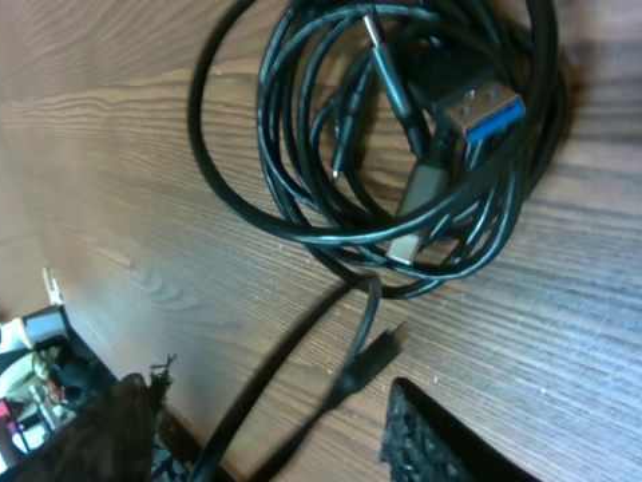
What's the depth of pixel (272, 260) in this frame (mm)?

About 241 mm from the camera.

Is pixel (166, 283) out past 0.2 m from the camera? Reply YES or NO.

YES

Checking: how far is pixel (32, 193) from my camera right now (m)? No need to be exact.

About 0.66 m from the camera.

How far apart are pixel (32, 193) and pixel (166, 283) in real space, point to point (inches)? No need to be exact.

Approximately 18 in.

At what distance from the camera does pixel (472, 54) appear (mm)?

Pixel (472, 54) sits about 108 mm away.

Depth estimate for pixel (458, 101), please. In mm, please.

100 mm, roughly.

